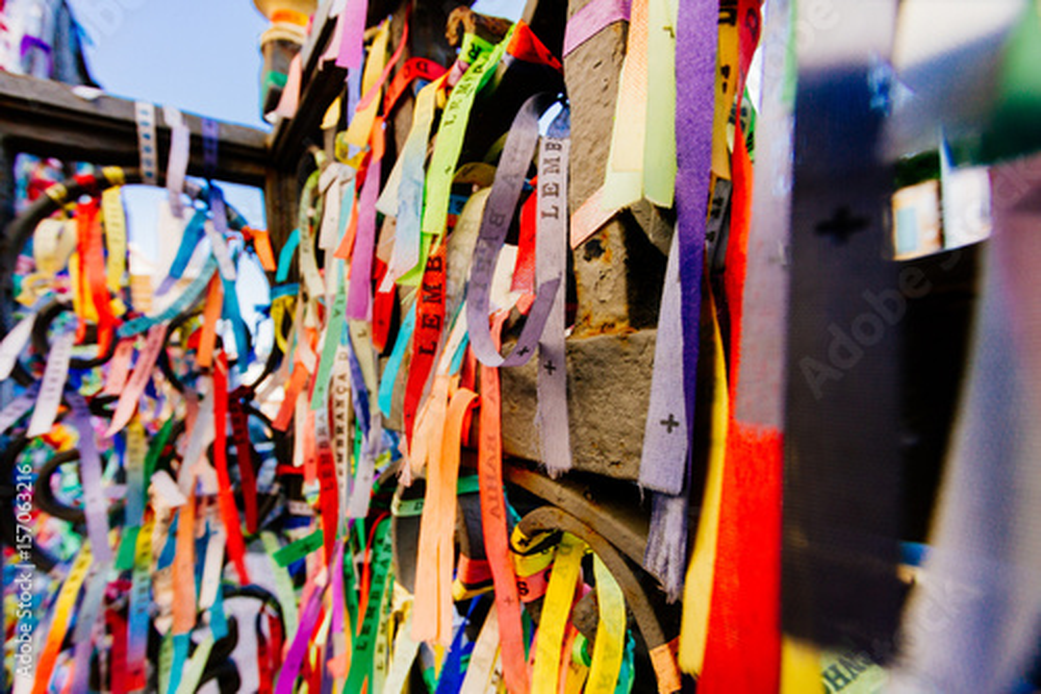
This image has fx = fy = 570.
Estimate how far from the lens the purple ribbon at column 498, row 236 is. In centimeters, please. About 27.2 centimetres.
